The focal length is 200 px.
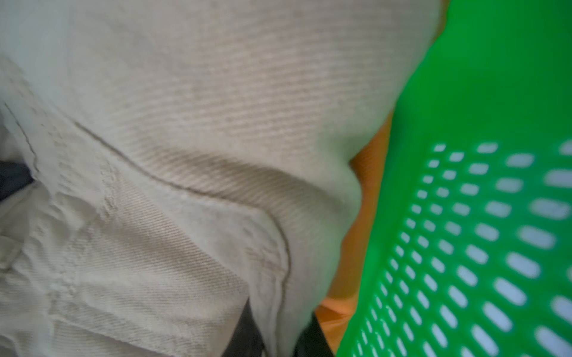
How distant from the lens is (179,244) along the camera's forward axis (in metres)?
0.098

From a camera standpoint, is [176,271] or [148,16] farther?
[176,271]

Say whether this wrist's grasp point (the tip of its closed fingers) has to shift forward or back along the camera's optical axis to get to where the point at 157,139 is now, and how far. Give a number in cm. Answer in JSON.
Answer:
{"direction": "back", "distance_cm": 4.0}

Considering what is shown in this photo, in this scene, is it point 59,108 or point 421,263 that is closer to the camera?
point 59,108

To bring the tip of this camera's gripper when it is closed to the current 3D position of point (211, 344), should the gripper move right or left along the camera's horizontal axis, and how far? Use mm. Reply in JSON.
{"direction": "left", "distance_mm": 39}

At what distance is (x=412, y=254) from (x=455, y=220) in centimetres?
2.8

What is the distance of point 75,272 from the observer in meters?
0.098

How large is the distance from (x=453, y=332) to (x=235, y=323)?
119mm

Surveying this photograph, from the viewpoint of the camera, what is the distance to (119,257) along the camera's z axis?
0.317 ft

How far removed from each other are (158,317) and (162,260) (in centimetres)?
3.1

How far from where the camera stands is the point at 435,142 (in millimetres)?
110

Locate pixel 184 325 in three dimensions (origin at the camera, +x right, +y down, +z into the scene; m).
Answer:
(-0.051, 0.073, 0.107)

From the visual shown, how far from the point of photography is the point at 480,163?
0.335 feet

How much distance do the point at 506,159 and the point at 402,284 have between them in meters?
0.080

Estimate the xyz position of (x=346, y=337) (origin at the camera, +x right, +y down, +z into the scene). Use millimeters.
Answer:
(45, 99, 134)

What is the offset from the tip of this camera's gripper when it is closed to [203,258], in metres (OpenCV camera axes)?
(-0.039, -0.014, 0.004)

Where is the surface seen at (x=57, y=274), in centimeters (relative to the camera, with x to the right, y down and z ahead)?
(-10.9, 4.4, 9.8)

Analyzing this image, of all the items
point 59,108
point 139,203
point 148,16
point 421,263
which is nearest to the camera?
point 148,16

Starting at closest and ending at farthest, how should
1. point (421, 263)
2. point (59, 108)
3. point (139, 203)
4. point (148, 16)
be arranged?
point (148, 16), point (59, 108), point (139, 203), point (421, 263)

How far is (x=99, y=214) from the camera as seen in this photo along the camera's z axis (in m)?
0.099

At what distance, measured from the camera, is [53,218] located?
0.319 feet

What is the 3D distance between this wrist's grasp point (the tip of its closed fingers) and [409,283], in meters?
0.079

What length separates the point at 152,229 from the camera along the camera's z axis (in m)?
0.097

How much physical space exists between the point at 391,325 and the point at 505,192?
0.092 meters

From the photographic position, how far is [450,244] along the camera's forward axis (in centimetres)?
10.9

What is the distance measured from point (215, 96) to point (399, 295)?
14.2cm
